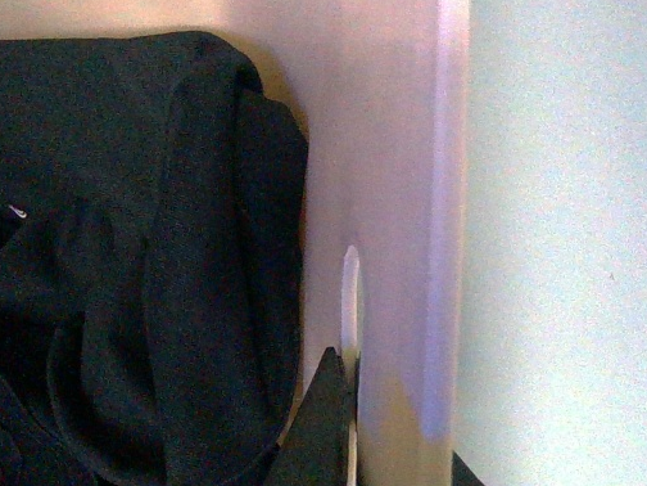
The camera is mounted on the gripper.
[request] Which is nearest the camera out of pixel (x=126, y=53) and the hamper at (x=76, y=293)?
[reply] pixel (x=126, y=53)
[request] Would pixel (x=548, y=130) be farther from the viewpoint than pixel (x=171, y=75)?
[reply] Yes.
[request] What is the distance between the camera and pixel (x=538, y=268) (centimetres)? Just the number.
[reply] 33.2
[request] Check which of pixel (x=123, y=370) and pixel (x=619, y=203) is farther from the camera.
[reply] pixel (x=619, y=203)
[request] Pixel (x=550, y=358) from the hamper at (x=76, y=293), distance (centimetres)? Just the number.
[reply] 27.6
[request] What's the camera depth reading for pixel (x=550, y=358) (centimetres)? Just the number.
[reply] 32.5
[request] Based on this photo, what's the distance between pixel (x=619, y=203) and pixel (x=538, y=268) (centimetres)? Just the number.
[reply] 7.1
